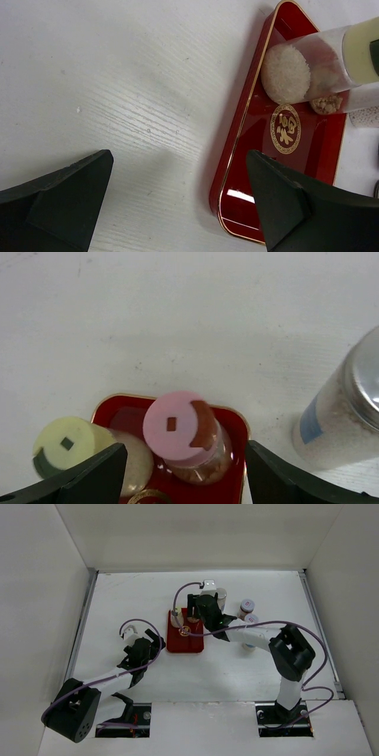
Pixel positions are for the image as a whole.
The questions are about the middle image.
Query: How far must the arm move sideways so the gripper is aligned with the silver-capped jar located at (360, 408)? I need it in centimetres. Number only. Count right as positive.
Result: 8.3
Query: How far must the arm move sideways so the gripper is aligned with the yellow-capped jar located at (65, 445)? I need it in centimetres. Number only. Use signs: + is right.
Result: -8.1
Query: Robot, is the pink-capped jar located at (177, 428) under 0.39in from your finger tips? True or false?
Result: false
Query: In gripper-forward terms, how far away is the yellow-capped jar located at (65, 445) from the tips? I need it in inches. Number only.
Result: 0.6
